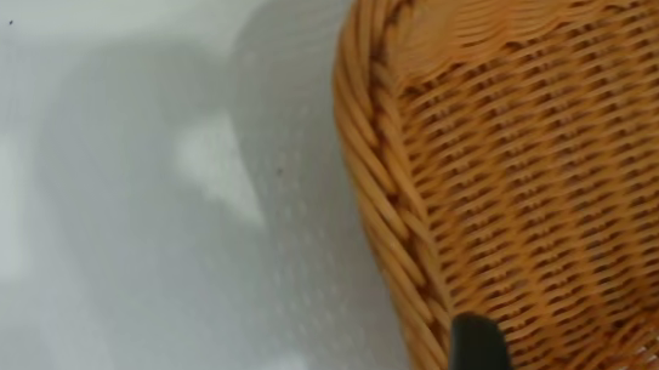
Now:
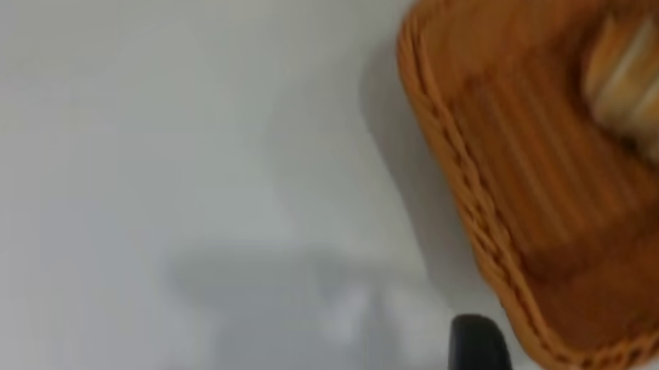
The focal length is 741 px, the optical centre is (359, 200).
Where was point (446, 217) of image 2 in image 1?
[346, 289]
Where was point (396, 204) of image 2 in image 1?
[269, 266]
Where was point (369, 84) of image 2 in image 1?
[242, 56]
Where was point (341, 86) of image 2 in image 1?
[192, 55]
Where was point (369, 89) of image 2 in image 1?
[242, 65]
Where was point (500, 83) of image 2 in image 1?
[459, 85]
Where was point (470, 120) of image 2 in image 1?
[406, 143]
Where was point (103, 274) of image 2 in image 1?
out of view
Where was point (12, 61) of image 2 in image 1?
out of view
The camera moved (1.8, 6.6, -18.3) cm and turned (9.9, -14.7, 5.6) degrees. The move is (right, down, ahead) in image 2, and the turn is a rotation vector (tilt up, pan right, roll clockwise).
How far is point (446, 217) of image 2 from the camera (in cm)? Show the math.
In image 1: (346, 289)
Lens distortion: small
Corrected for the turn = (346, 289) rotated by (-9.9, 14.7, -5.6) degrees = (559, 420)
Shift in y = 420 - 217 = 203 px
Pixels from centre = 420 - 200 = 220 px
Depth = (focal length * move down - pixels from centre * move ahead) / shift = (741 * 6.6 - 220 * (-18.3)) / 203 = (4890.6 - (-4026)) / 203 = 8916.6 / 203 = 43.9 cm
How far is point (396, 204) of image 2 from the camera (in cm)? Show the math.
In image 1: (269, 266)
Lens distortion: small
Corrected for the turn = (269, 266) rotated by (-9.9, 14.7, -5.6) degrees = (474, 399)
Shift in y = 399 - 204 = 195 px
Pixels from centre = 399 - 200 = 199 px
Depth = (focal length * move down - pixels from centre * move ahead) / shift = (741 * 6.6 - 199 * (-18.3)) / 195 = (4890.6 - (-3641.7)) / 195 = 8532.3 / 195 = 43.8 cm
